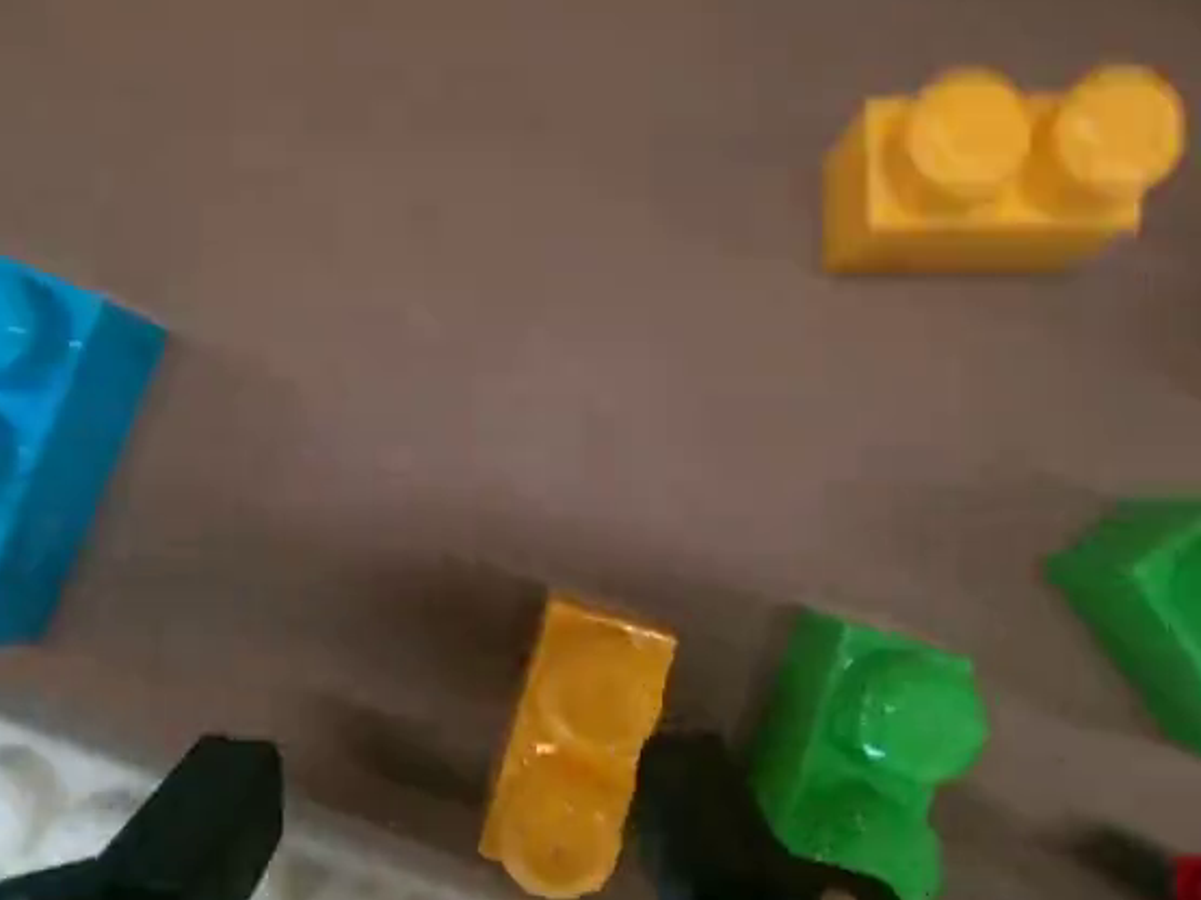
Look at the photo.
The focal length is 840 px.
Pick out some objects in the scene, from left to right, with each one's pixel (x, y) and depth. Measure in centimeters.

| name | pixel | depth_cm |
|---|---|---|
| orange toy brick | [594, 689] | 17.8 |
| orange toy brick | [972, 171] | 17.8 |

